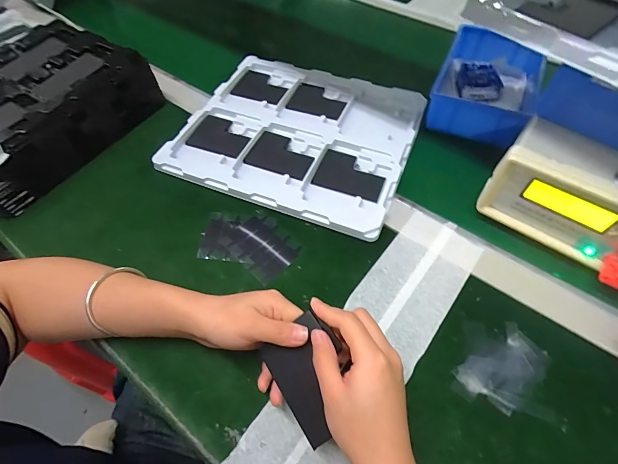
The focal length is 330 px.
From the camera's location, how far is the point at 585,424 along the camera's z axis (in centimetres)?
29.0

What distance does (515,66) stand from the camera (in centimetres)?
54.2

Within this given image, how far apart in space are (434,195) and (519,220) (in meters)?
0.144

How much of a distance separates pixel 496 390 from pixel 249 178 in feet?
1.183

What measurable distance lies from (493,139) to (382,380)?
383 mm

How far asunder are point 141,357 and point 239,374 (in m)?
0.101

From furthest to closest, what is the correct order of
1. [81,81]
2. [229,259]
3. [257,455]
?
[81,81] > [229,259] > [257,455]

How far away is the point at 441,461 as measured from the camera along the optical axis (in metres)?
0.281

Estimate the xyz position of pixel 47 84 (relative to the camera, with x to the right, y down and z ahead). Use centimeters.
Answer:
(-36.5, -20.6, 46.5)

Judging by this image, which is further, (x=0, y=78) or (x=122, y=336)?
(x=0, y=78)

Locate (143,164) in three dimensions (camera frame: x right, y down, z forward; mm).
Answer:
(-238, -97, 481)

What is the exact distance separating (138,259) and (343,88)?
40.4 centimetres

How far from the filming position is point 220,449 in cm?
29.0

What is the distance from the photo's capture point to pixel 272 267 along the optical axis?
1.265 feet

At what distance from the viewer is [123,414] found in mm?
499

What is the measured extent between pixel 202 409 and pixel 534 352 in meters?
0.321

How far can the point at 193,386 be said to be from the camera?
315 mm

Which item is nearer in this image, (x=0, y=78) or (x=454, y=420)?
(x=454, y=420)

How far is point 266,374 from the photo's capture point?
29.1cm

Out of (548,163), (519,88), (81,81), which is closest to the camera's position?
(548,163)

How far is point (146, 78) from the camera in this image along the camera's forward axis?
49.4 cm

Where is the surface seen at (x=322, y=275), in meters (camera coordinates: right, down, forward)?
(0.015, 0.049, 0.377)

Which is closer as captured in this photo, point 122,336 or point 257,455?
point 257,455
